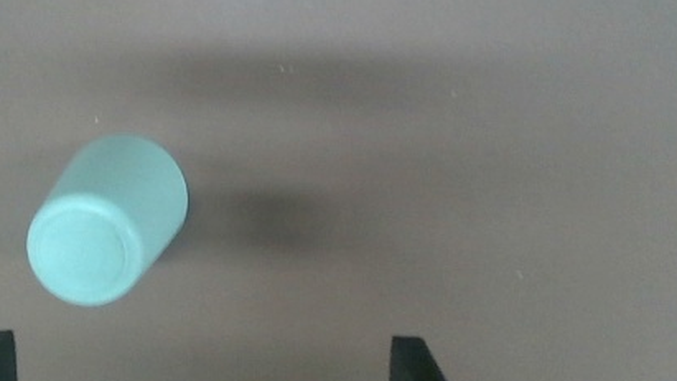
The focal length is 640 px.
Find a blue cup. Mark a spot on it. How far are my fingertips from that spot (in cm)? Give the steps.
Where the fingertips would meet: pixel (209, 350), depth: about 16.4 cm
Blue cup: pixel (112, 213), depth: about 29.5 cm
Ahead = object depth - fingertip depth = 29.5 - 16.4 = 13.1 cm
Right of the fingertips: about -5.3 cm
Down from the fingertips: about -1.6 cm
Total distance = sqrt(ahead^2 + right^2 + down^2) = sqrt(13.1^2 + (-5.3)^2 + (-1.6)^2) = 14.2 cm
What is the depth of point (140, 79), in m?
0.360
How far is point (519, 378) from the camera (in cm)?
38.8
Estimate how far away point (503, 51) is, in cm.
34.6
